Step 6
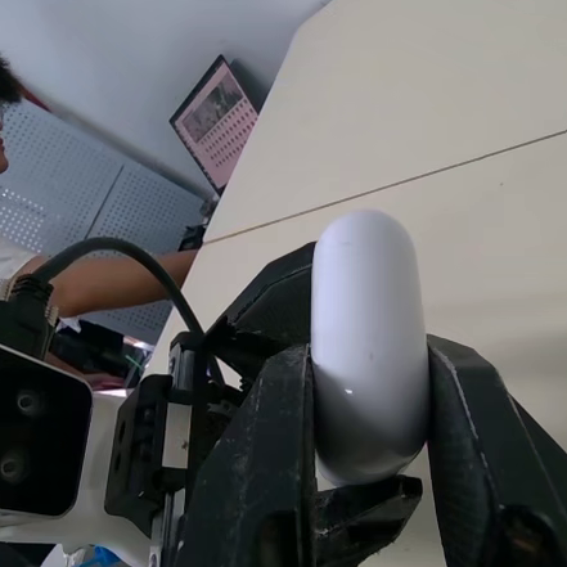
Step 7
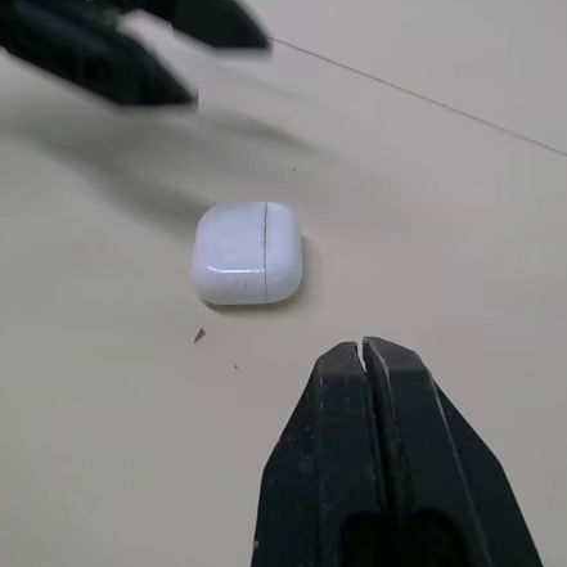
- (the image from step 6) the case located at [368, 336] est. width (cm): 1.9
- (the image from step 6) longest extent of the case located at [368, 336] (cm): 4.7
